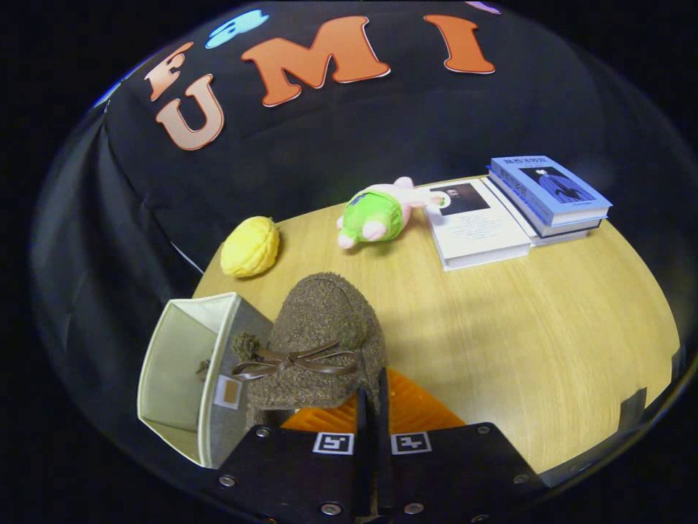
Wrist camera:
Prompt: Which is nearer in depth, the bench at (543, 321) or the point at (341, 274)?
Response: bench at (543, 321)

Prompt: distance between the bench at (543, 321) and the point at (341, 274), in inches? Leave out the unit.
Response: 15

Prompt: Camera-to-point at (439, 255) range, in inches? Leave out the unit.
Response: 16

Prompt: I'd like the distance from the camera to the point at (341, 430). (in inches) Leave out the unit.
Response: 3

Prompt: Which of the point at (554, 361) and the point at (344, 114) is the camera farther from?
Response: point at (344, 114)

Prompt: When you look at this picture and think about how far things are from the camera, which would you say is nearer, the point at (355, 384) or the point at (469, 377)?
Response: point at (355, 384)

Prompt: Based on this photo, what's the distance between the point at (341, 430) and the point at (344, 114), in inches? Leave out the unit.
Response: 28

